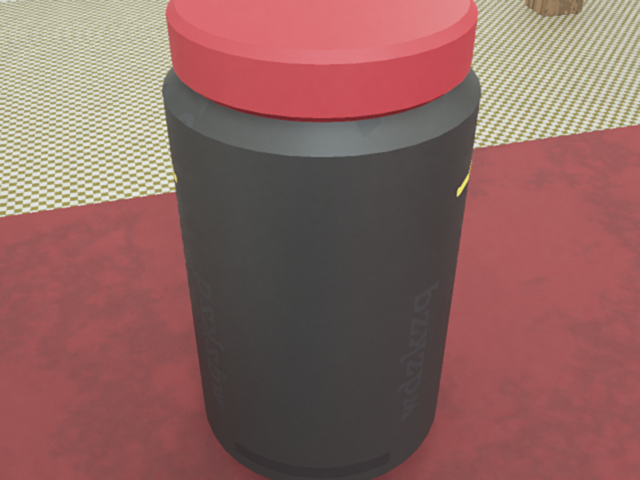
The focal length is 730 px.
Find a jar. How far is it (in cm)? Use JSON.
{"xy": [321, 219], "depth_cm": 15.2}
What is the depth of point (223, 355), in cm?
19.0
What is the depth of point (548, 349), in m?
0.261
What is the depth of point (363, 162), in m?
0.146
